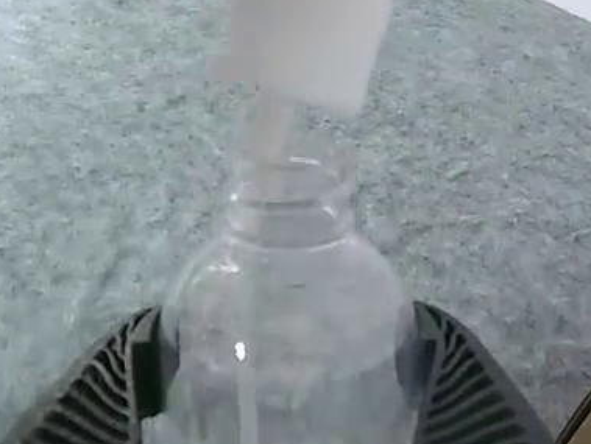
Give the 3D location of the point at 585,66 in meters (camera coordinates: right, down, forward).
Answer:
(0.196, -0.105, 0.465)

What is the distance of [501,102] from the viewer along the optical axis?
0.428 meters

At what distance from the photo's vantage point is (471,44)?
1.542 ft

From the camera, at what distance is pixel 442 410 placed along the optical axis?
9.9 centimetres

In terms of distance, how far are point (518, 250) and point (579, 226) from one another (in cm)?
4.5

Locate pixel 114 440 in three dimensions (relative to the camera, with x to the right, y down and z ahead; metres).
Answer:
(-0.024, 0.029, 0.096)

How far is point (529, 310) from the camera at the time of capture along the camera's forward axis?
31.9 centimetres

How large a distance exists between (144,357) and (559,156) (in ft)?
1.110

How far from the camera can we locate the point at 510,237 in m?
0.348

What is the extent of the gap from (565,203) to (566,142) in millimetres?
54

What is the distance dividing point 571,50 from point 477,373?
1.404ft

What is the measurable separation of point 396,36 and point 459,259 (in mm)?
195

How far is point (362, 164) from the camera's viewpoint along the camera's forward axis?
0.372m

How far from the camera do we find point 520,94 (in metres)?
0.437

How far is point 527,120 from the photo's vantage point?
41.9cm

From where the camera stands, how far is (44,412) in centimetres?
9.7

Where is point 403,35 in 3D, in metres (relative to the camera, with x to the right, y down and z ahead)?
(0.073, -0.127, 0.468)
